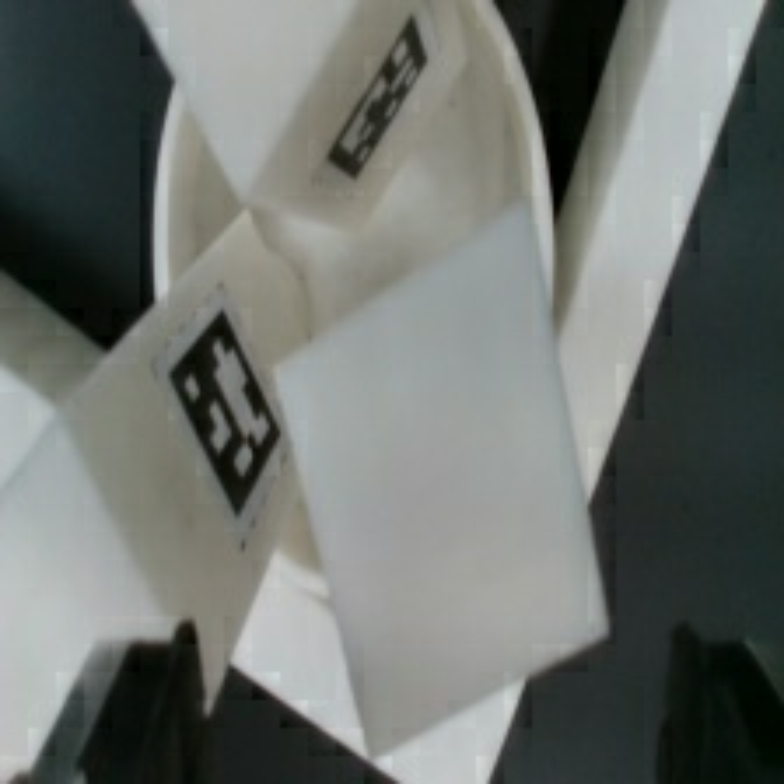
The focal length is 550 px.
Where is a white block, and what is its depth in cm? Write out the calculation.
Position in the image: (435, 446)
Edges: (313, 513), (571, 449)
Apparent size = √((571 - 313)² + (513 - 449)²) = 266 px
Actual size ≈ 3.4 cm
Depth = focal length × actual size / apparent size = 550 × 3.4 / 266 = 7.0 cm
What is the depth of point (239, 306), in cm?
12.6
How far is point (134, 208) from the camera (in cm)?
16.7
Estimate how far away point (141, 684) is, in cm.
7.0
